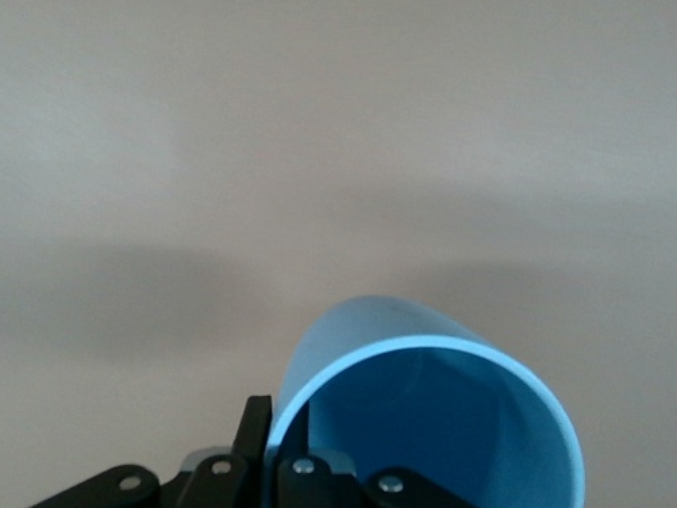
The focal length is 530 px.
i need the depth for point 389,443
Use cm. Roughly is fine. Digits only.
21
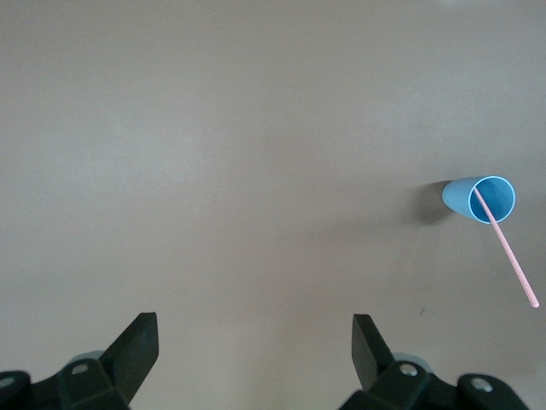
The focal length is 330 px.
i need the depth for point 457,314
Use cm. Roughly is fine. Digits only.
66
